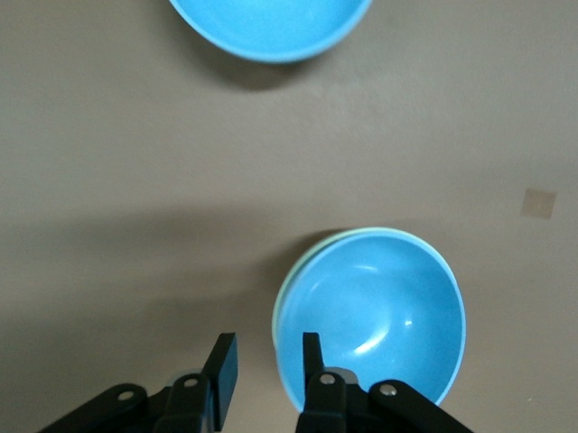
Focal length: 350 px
What is the true 3D distance from pixel x=134, y=313 to pixel x=97, y=340?
A. 7cm
B. 14cm
C. 4cm
C.

What is the true 3D distance from pixel x=229, y=86 to pixel x=22, y=30?
A. 14cm
B. 59cm
C. 23cm
D. 37cm
A.

What is the true 3D distance from pixel x=517, y=174 to pixel x=399, y=133?
A. 22cm
B. 11cm
B.

Can you tell if pixel x=450, y=323 is more than 42cm away from the camera?
A. Yes
B. No
B.

Would you say pixel x=517, y=174 sits under 20cm away from the camera?
A. Yes
B. No
B.

Estimate how far from the lens pixel x=134, y=313 is.
A. 44cm
B. 17cm
C. 28cm
D. 69cm
C.

I want to know how far pixel x=22, y=30 is from the camera.
A. 23cm
B. 13cm
C. 43cm
A.

How far into the scene is pixel x=229, y=86, counting from the camera?
A. 25cm
B. 13cm
A.

